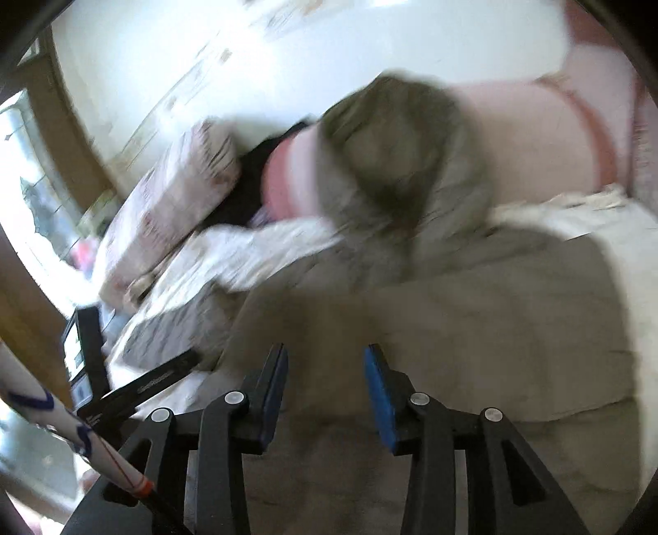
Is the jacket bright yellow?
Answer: No, it's grey-brown.
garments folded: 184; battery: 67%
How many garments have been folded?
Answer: 184 garments have been folded.
Between the hood at pixel (403,165) and pixel (290,96), which is further from where the shot was taken?
Answer: pixel (290,96)
Need depth of pixel (245,177) from the camera.
Answer: 58.2 cm
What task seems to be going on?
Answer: The gripper seems to be handling or folding a hooded jacket laid on a bed.
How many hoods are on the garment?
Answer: There is one hood.
Give me the depth of pixel (258,164).
Answer: 57.4 cm
